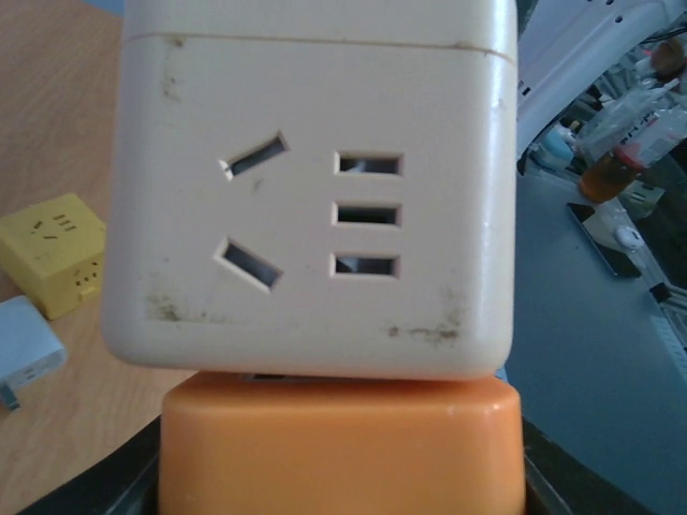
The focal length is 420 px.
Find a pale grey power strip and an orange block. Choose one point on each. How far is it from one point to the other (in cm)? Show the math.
Pale grey power strip: pixel (32, 351), depth ≈ 27.1 cm
Orange block: pixel (302, 447), depth ≈ 5.4 cm
Gap across the image ≈ 19.9 cm
Depth gap = 27.1 - 5.4 = 21.7 cm
Total distance = sqrt(gap across the image^2 + depth gap^2) = sqrt(19.9^2 + 21.7^2) = 29.4 cm
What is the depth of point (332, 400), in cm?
5.7
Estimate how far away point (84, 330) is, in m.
0.319
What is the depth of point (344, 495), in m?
0.054
